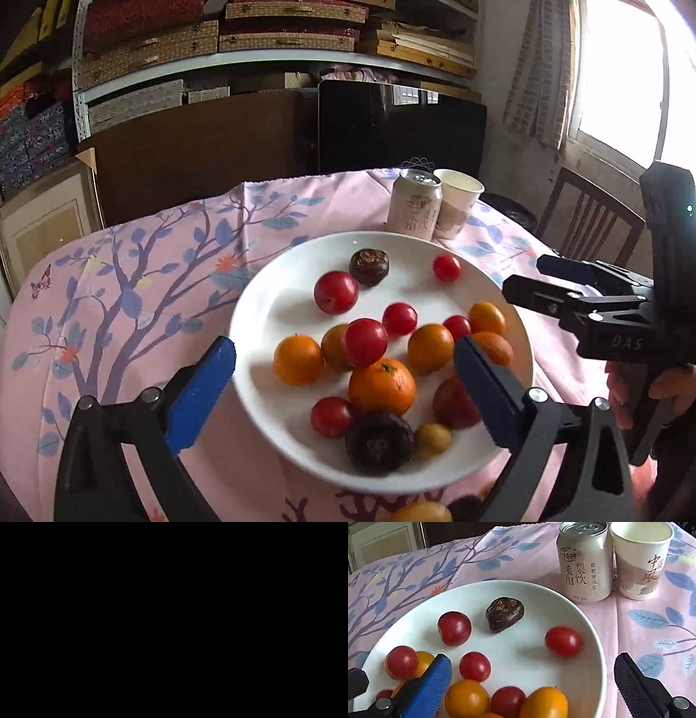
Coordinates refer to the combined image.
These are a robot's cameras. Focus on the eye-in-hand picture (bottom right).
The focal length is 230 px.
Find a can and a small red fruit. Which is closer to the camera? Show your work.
Can: pixel (583, 560), depth ≈ 23.4 cm
Small red fruit: pixel (564, 641), depth ≈ 19.5 cm
Compare the depths: 19.5 < 23.4
Answer: small red fruit
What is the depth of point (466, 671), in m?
0.193
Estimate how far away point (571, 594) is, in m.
0.270
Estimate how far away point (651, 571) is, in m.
0.224
